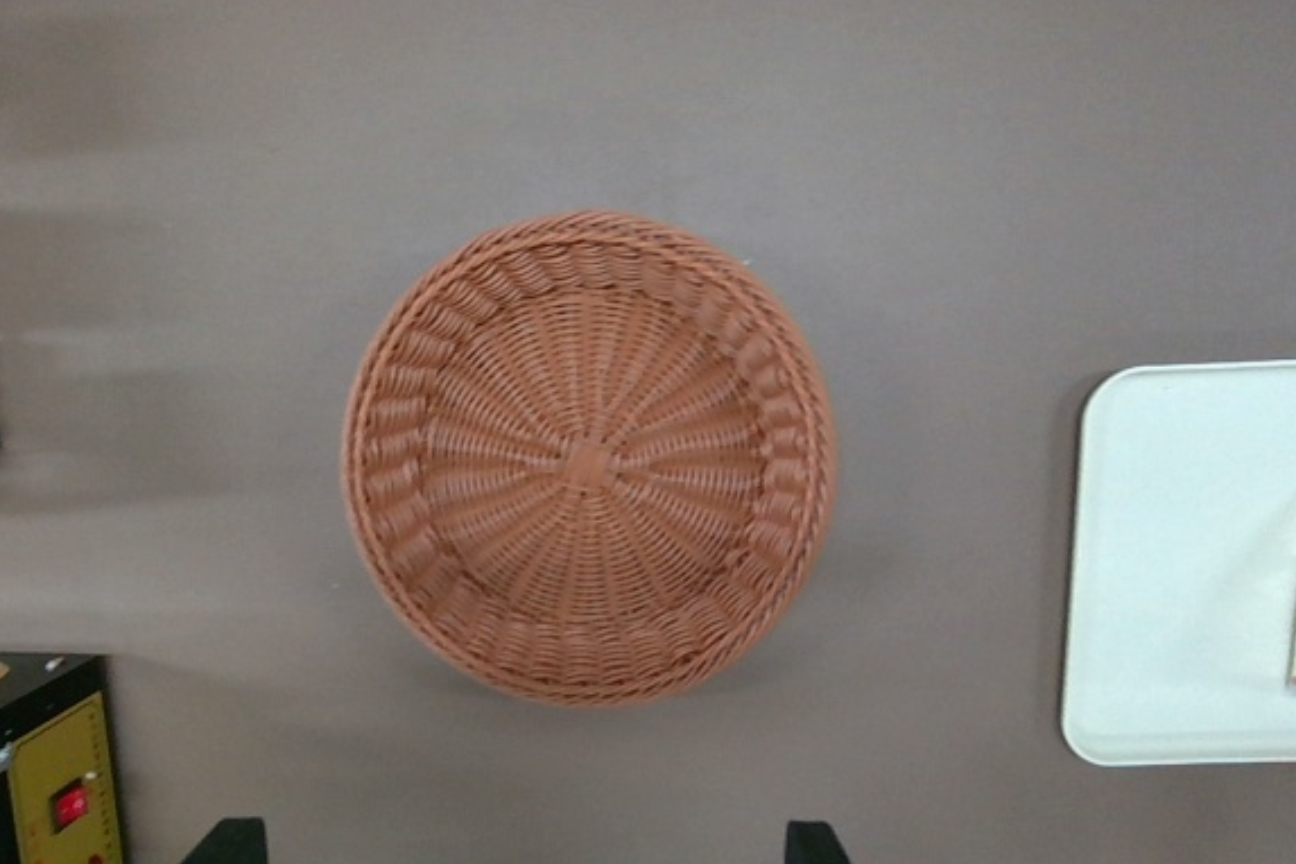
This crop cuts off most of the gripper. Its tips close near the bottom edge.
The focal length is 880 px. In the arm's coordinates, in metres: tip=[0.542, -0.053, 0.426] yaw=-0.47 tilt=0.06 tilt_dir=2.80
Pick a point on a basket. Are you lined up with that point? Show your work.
Basket: at (589, 444)
Where the gripper would land: (613, 523)
Offset right in the picture ≈ -0.015 m
Offset up in the picture ≈ 0.051 m
Picture right, in the arm's axes = (cos(yaw), sin(yaw)) = (cos(-0.47), sin(-0.47)) = (0.892, -0.453)
Picture up, in the arm's axes = (-sin(yaw), cos(yaw)) = (0.453, 0.892)
Move = offset right · picture right + offset up · picture up = -0.015 · (0.892, -0.453) + 0.051 · (0.453, 0.892) = (0.010, 0.052) m
Goal = tip + move = (0.542, -0.053) + (0.010, 0.052) = (0.552, -0.001) m
Length of the move = √(0.010² + 0.052²) = 0.053 m
Lined up (within 0.02 m)? 0.053 ≥ 0.02, so no
